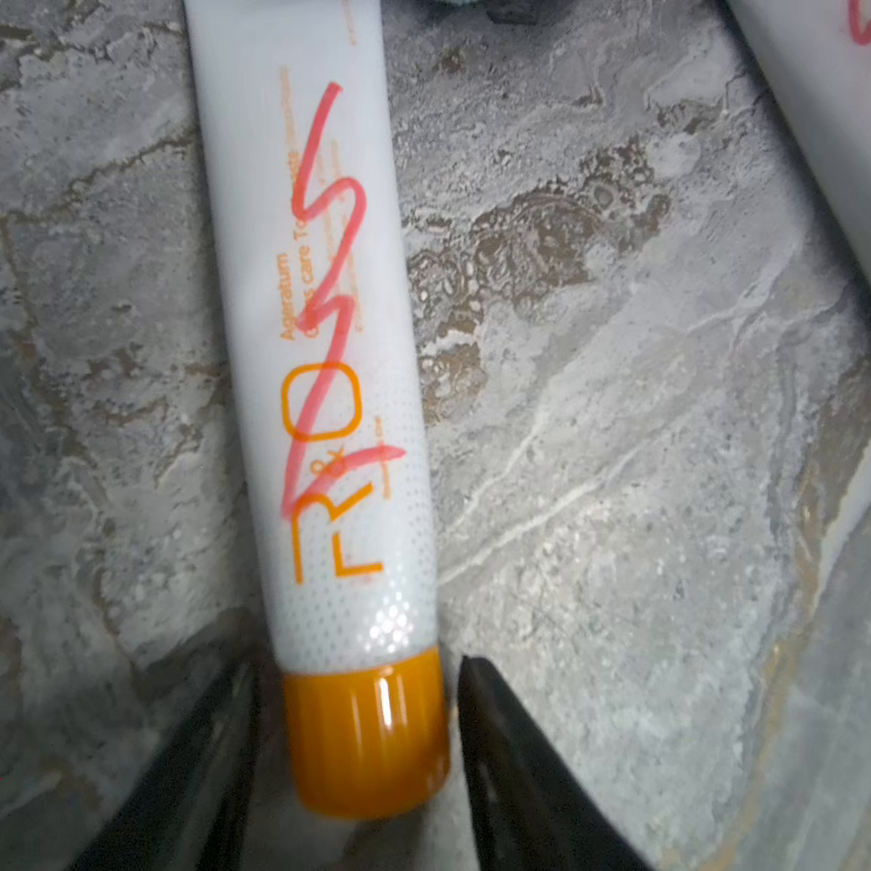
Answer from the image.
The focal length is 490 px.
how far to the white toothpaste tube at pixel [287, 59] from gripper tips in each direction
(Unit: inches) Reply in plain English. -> About 0.6 inches to the left, 4.1 inches up and 2.2 inches forward.
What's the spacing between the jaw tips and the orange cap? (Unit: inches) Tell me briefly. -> Estimated at 0.6 inches.
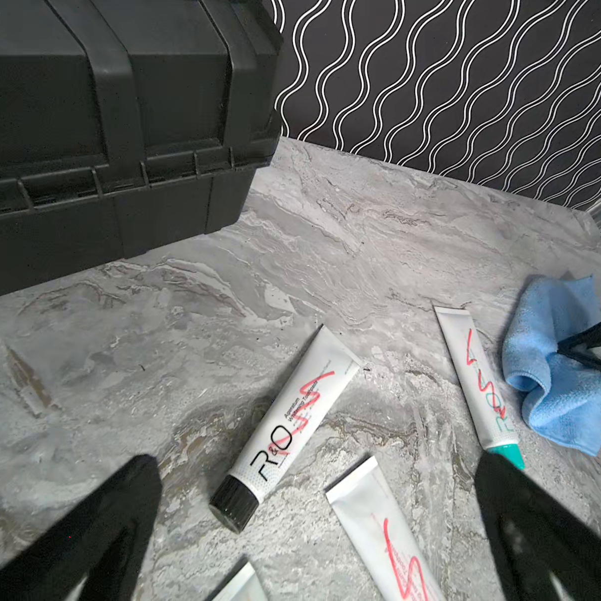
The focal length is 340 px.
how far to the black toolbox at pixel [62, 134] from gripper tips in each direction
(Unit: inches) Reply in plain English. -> About 4.9 inches to the left, 3.1 inches up and 4.5 inches forward.
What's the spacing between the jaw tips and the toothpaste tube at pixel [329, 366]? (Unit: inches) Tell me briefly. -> Estimated at 7.8 inches.
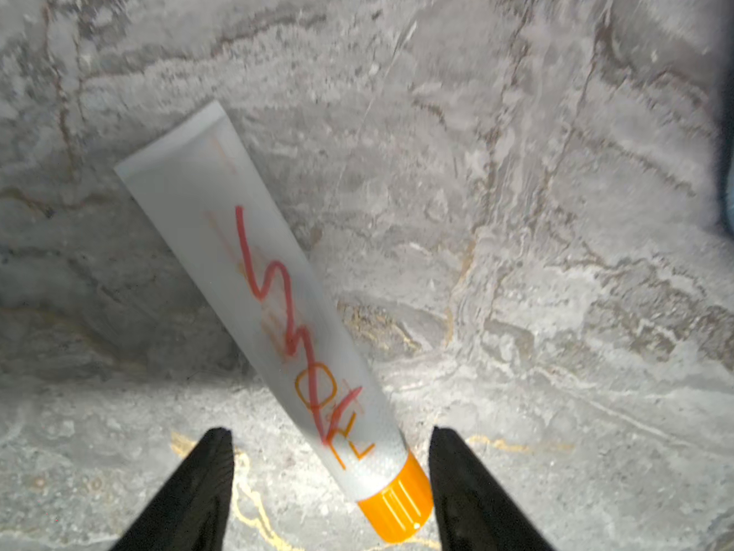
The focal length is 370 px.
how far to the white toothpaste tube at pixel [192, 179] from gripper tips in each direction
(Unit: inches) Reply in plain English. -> About 2.4 inches to the left, 1.6 inches up and 3.7 inches forward.
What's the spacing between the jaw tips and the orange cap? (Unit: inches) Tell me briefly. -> Estimated at 2.7 inches.
